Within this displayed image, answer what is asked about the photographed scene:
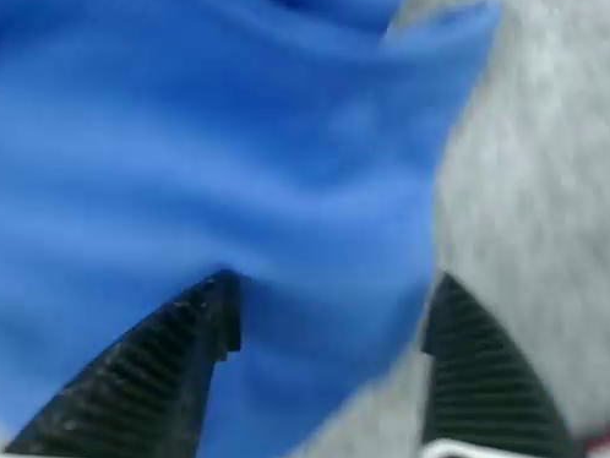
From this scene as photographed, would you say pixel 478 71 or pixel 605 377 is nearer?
pixel 478 71

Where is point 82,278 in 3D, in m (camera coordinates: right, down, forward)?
(-0.057, 0.013, 0.140)

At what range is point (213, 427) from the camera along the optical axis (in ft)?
0.548

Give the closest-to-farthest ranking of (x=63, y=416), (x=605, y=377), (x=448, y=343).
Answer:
(x=63, y=416)
(x=448, y=343)
(x=605, y=377)

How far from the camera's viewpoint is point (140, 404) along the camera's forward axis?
91 mm

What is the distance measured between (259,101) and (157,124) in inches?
0.96

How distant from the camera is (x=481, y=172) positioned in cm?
14.0

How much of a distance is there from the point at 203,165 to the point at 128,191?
0.066 ft

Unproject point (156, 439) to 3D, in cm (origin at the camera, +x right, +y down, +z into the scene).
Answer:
(-2.3, 3.2, 8.5)

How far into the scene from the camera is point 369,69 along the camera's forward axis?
12.5cm

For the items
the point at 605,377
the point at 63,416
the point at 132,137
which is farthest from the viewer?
the point at 605,377

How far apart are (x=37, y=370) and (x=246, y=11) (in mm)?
115

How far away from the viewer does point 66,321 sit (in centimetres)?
14.8

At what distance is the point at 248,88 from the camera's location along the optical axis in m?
0.125

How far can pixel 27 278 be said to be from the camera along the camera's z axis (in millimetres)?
141

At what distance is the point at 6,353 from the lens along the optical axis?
0.508 ft

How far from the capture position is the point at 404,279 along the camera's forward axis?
0.146 meters

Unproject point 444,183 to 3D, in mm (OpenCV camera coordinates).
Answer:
(34, -11, 140)

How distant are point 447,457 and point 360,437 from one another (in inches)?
3.93

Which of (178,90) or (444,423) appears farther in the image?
(178,90)

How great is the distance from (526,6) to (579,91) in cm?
2.4

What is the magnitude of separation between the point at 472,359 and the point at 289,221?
5.4 cm

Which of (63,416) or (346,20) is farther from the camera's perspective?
(346,20)
